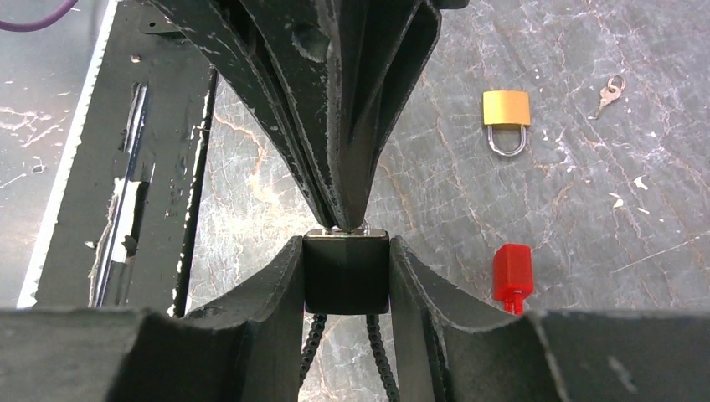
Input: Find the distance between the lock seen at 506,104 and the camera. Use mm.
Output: 294
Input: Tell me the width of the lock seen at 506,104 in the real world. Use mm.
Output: 37
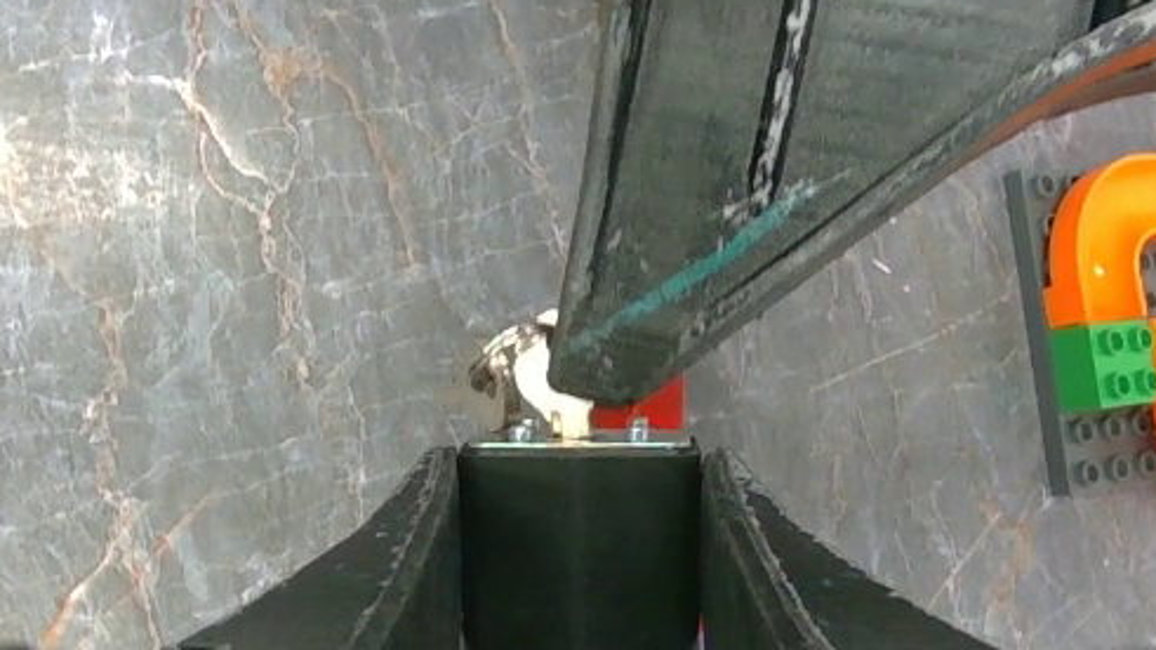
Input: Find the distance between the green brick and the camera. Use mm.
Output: 371
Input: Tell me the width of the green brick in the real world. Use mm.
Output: 36
